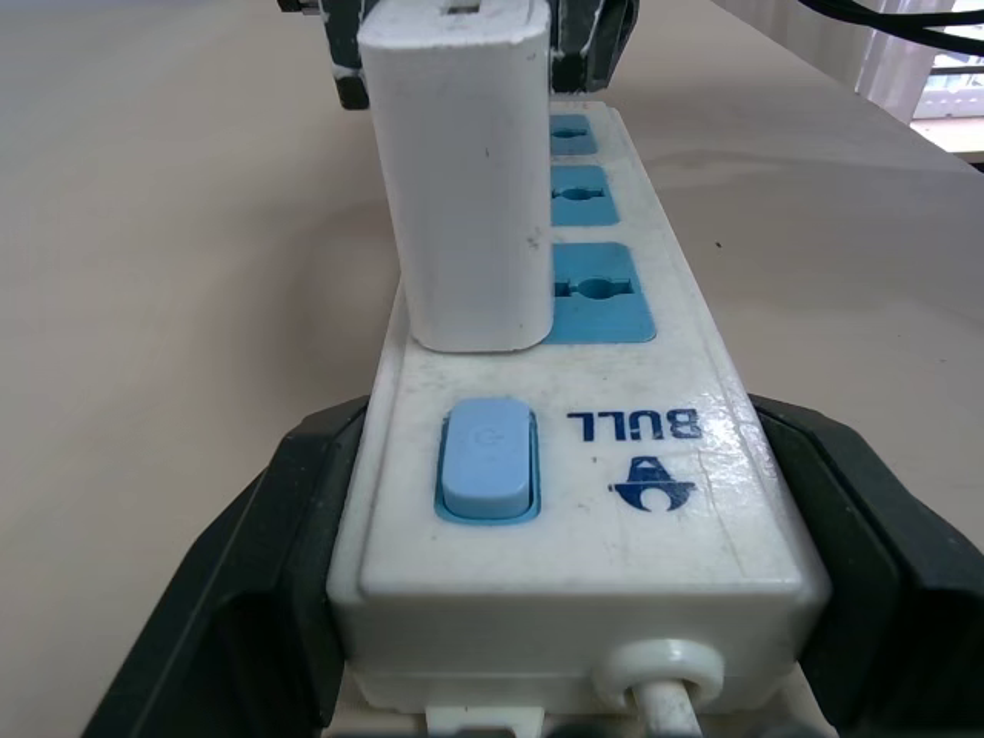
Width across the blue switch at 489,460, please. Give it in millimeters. Around 11 mm across.
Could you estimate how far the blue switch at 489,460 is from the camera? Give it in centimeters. Close to 7.4 cm.
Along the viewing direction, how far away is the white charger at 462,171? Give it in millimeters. Looks like 74 mm.
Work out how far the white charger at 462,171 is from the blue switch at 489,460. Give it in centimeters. Best guess: 3.5 cm.
